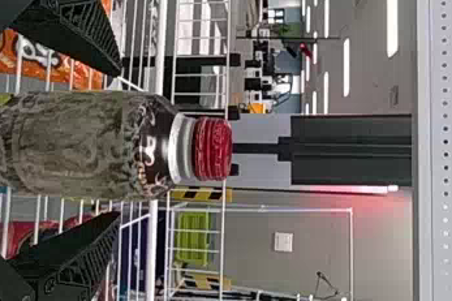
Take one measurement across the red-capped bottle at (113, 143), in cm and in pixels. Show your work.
Real size ≈ 5.8 cm
Endpoints: (113, 91), (113, 198)
Size in pixels = 198 − 91 = 107 px
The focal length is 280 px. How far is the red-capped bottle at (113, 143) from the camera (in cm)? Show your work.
Distance = focal length × real size ÷ size in pixels = 280 × 5.8 ÷ 107 = 15.2 cm
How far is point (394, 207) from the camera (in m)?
1.848
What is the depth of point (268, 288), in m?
1.912
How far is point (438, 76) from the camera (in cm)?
34.8
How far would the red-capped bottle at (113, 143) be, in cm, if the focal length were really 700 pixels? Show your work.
Distance = focal length × real size ÷ size in pixels = 700 × 5.8 ÷ 107 = 37.9 cm
